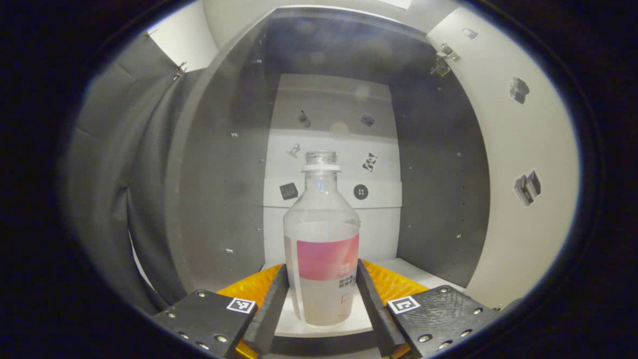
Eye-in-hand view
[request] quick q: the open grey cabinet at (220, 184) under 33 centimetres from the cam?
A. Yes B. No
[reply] A. Yes
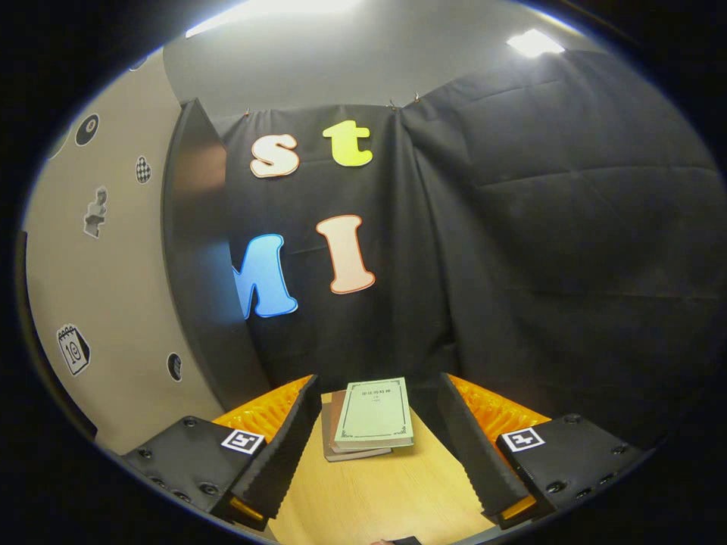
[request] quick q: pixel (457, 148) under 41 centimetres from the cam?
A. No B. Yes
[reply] A. No
